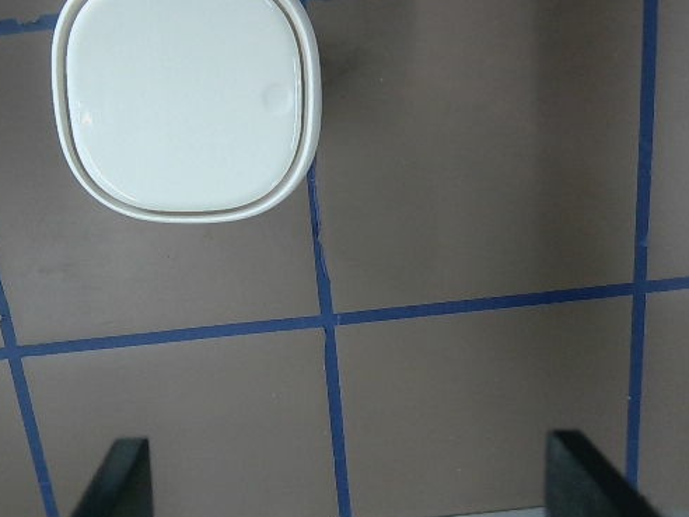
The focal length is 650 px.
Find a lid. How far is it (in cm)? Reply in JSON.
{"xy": [188, 90], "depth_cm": 31.2}
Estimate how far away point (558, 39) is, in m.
0.442
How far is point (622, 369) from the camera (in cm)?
51.1
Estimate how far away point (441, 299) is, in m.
0.493
